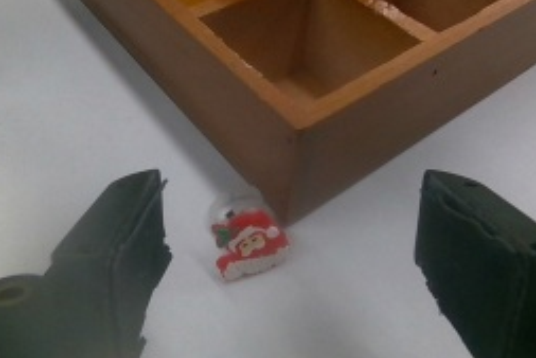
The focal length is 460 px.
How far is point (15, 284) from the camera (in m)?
0.066
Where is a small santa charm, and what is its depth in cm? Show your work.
Position in the image: (251, 238)
Opposite edges: (217, 245), (276, 227)
Size in pixels = √((276 - 217)² + (245 - 227)²) = 62 px
Actual size ≈ 1.9 cm
Distance from the camera = focal length · actual size / size in pixels = 460 · 1.9 / 62 = 14.1 cm
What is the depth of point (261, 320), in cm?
14.5
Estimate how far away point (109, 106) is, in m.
0.206
